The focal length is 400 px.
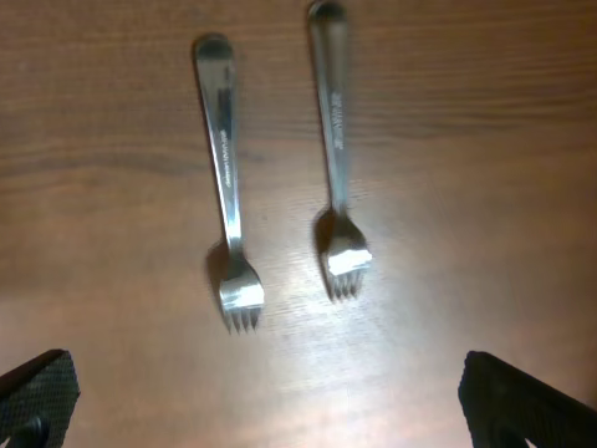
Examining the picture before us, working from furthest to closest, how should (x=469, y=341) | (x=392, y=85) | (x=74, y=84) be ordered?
(x=469, y=341)
(x=392, y=85)
(x=74, y=84)

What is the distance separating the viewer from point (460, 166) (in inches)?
10.79

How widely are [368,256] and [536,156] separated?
136mm

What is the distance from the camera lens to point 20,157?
0.195 meters

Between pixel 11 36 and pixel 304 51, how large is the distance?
14.1 cm

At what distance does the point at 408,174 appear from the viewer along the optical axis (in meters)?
0.265

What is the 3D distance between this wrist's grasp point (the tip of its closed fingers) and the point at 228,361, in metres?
0.212

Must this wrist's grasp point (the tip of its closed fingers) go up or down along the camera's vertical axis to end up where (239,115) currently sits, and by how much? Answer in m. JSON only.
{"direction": "up", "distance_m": 0.094}

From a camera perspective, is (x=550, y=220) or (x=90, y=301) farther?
(x=550, y=220)

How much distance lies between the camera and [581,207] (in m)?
0.322

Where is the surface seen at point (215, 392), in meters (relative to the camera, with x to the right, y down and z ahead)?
(-0.063, 0.128, 0.301)

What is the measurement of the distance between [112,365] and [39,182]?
0.134 meters

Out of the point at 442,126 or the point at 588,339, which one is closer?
the point at 442,126

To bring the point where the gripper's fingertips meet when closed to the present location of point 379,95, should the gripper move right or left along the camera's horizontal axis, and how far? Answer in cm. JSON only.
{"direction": "right", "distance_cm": 5.5}

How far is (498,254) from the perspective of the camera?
0.319m

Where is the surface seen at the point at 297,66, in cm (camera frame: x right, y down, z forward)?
(-0.1, -8.4, 21.7)

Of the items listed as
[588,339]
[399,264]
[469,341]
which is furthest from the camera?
[588,339]

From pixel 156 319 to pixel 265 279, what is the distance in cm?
7.7

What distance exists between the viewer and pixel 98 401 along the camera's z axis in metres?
0.275

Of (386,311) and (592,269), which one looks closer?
(386,311)

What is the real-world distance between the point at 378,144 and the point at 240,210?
93mm

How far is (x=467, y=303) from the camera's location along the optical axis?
33.3 cm

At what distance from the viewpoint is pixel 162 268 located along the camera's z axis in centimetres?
24.4

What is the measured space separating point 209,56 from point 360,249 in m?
0.146

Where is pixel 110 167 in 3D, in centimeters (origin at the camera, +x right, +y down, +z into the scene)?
(-10.2, -3.1, 21.0)

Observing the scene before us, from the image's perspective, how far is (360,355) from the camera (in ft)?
1.068

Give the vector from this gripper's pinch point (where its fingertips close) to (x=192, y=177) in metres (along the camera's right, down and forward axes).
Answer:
(-0.052, -0.061, 0.131)
